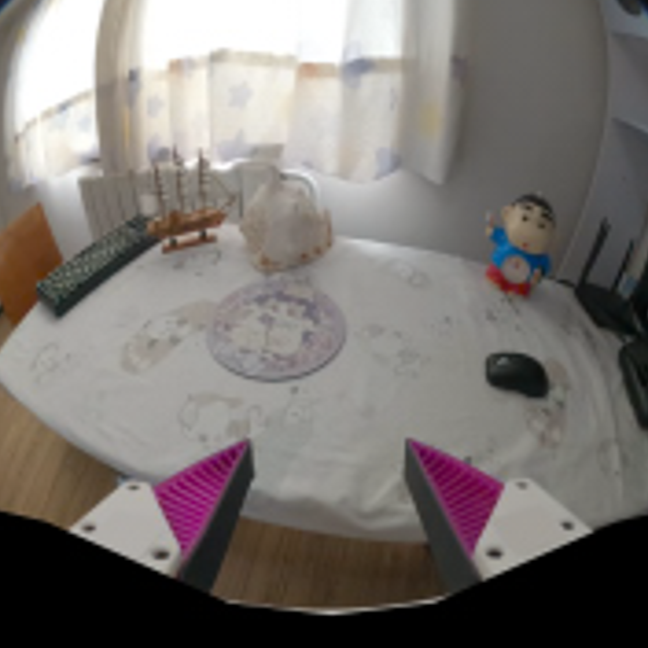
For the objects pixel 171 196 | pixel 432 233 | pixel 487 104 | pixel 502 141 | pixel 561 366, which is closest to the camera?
pixel 561 366

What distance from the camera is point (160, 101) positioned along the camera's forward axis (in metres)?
0.71

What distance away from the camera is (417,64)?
1.949 feet

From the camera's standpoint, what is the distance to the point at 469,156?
0.75 metres

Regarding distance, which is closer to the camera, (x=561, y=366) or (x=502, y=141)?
(x=561, y=366)

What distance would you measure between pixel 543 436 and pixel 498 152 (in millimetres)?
750

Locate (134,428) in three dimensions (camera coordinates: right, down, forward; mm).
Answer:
(-251, 138, 355)

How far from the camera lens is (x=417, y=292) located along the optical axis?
1.988ft

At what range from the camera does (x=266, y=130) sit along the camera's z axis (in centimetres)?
81.0

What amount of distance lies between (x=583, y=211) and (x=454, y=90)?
54.6 cm

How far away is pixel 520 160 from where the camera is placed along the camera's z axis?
69.9 cm

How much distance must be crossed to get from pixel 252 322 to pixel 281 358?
0.300 ft

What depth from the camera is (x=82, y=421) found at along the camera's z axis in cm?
34.5

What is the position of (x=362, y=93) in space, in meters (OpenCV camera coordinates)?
(0.084, -0.522, 0.589)

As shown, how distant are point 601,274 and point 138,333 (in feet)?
4.25

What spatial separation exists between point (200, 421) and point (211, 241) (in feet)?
1.51

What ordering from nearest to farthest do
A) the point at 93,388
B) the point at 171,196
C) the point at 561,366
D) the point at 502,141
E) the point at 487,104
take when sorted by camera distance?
the point at 93,388 → the point at 561,366 → the point at 171,196 → the point at 487,104 → the point at 502,141

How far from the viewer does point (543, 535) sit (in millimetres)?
60

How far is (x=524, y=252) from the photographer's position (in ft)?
1.79

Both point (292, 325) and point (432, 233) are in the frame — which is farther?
point (432, 233)

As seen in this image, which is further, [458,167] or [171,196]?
[458,167]

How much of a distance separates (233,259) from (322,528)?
1.733 ft

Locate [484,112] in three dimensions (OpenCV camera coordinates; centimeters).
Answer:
(43.2, -57.8, 65.1)
